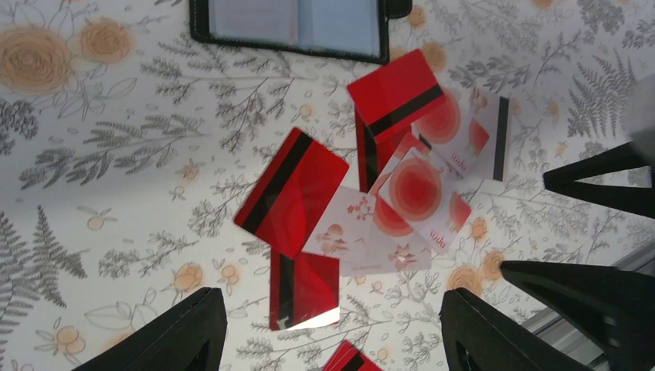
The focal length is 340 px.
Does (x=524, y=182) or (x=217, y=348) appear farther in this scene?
(x=524, y=182)

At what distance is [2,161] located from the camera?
191 millimetres

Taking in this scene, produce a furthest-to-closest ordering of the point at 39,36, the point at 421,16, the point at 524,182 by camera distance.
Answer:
1. the point at 524,182
2. the point at 421,16
3. the point at 39,36

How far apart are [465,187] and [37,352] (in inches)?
13.02

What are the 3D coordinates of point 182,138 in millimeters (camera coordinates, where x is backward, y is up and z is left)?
(-227, 31, 99)

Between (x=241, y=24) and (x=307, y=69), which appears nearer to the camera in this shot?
(x=241, y=24)

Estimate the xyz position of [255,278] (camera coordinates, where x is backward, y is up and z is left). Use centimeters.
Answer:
(-23.7, -6.7, 5.2)

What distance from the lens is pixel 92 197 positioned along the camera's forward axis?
0.675ft

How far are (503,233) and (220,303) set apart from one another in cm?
30.3

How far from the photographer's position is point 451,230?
299 mm

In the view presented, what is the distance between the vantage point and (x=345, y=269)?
262mm

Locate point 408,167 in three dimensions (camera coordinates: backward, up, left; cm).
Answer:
(-28.7, 1.5, -6.8)

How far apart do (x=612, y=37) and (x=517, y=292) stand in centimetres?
33.7

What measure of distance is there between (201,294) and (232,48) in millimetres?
205

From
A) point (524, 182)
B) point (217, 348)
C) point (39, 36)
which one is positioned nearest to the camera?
point (217, 348)

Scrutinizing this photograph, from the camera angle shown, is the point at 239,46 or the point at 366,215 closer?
the point at 239,46

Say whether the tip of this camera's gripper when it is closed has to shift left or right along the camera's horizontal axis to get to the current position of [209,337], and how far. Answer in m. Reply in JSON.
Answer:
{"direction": "left", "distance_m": 0.032}

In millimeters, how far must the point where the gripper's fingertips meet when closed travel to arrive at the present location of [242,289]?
157

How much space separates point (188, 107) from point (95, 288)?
0.129 meters

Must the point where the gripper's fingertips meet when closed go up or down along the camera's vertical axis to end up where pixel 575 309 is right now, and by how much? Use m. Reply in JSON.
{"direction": "down", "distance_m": 0.037}

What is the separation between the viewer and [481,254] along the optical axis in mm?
311

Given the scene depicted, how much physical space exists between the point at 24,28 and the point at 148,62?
2.65 inches

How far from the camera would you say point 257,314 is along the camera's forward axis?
236 millimetres

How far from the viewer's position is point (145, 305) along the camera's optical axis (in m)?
0.212

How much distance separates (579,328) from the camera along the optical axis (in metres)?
0.190

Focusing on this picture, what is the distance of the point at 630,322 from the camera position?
0.146m

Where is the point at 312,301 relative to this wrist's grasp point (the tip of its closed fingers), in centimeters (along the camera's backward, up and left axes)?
(-15.6, -5.3, 1.4)
